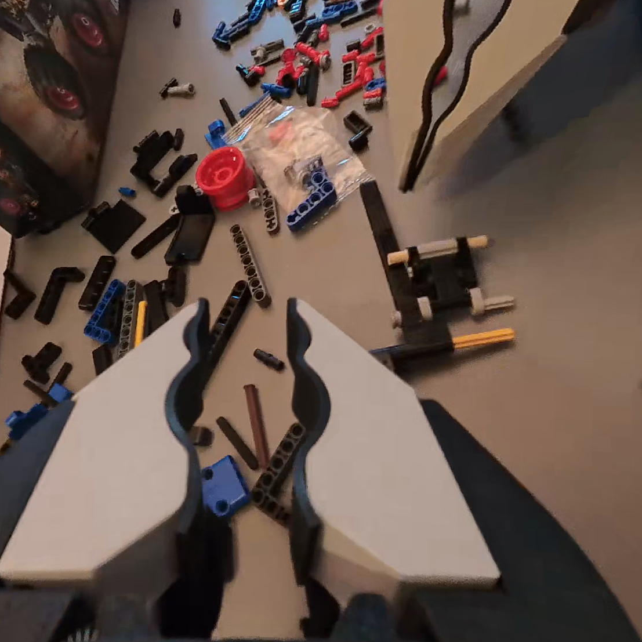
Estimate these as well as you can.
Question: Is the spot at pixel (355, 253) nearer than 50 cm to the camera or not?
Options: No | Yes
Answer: Yes

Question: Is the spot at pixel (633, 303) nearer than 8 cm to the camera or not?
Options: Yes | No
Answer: No

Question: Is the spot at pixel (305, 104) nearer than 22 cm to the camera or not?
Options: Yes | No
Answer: No

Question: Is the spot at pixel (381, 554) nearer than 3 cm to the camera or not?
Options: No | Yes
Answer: No

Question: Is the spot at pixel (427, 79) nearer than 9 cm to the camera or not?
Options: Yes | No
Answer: No

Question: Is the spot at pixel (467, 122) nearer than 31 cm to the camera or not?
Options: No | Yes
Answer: Yes

